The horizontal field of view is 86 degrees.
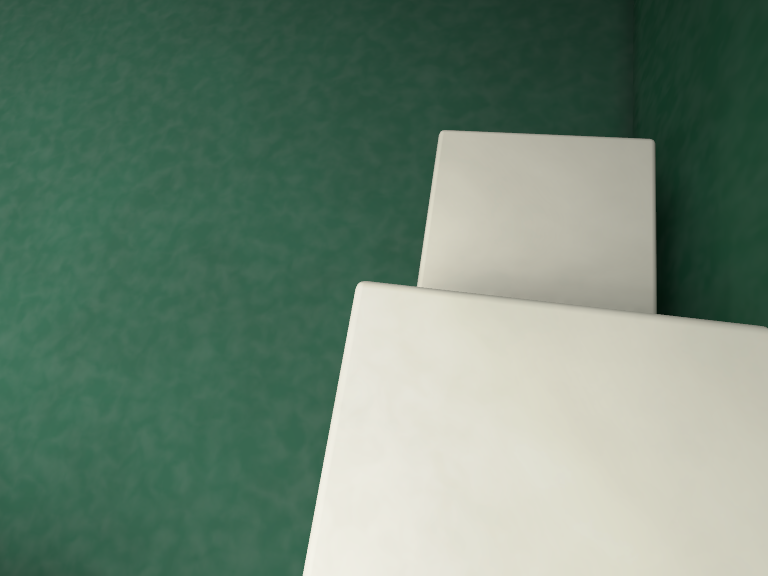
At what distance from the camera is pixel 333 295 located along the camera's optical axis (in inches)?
38.83

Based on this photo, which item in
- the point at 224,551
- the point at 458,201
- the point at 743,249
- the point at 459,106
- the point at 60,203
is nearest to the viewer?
the point at 743,249

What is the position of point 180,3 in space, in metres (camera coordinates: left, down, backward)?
(0.663, -0.927, -1.345)

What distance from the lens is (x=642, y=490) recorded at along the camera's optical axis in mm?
318

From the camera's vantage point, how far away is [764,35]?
0.553 m

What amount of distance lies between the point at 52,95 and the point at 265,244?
943 millimetres

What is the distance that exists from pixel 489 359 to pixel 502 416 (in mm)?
48

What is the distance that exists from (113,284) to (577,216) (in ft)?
3.646

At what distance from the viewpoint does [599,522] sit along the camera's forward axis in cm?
31.6

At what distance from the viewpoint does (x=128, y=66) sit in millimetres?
1300

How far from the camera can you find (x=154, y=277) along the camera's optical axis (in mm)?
1073

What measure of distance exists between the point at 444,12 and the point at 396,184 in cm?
55.6

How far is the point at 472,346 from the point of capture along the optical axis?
1.203 feet

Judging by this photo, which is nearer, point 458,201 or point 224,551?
point 458,201

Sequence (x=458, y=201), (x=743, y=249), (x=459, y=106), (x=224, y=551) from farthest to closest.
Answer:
1. (x=459, y=106)
2. (x=224, y=551)
3. (x=458, y=201)
4. (x=743, y=249)

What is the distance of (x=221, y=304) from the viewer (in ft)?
3.357

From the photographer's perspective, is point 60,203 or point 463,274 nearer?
point 463,274

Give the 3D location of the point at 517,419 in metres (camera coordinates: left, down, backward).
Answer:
(-0.111, 0.110, -0.345)

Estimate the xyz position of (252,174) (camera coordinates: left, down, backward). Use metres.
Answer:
(0.356, -0.307, -1.117)

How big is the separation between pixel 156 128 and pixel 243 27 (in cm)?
41.4

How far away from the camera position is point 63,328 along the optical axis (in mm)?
1071

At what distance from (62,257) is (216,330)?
1.727ft
